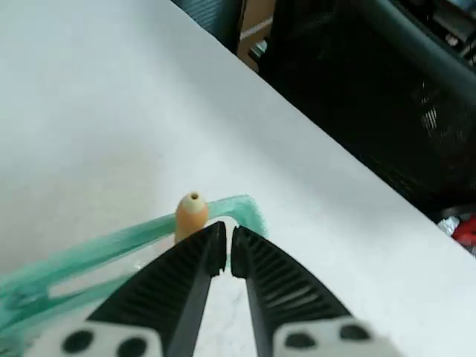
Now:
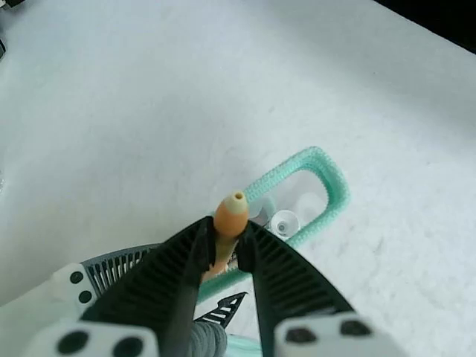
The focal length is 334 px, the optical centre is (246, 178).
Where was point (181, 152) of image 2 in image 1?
[63, 179]
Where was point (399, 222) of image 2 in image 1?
hidden
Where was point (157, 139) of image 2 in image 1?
[38, 159]
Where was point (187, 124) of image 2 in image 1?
[77, 152]
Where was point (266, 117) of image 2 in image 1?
[163, 163]
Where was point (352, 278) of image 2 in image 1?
[210, 335]
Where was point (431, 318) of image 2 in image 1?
out of view
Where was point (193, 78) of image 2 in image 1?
[97, 109]
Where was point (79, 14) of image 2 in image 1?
out of view
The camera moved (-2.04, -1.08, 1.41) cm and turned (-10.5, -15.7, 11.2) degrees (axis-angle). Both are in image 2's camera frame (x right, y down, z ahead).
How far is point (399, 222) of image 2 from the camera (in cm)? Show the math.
Same point in image 1: hidden, so can't triangulate
Estimated depth ≈ 32.8 cm
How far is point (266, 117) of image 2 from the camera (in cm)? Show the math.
Same point in image 1: (163, 163)
Lens distortion: small
Without the rotation = (163, 163) rotated by (10.5, 15.7, -11.2) degrees = (248, 109)
Parallax in x = 248 − 266 = -18 px
Pixels from centre = 248 − 246 = 2 px
Depth = (focal length × move right − pixels from centre × move ahead) ÷ parallax = (334 × (-2.04) − 2 × 1.41) ÷ (-18) = (-681.36 − 2.82) ÷ (-18) = -684.18 ÷ (-18) = 38.0 cm
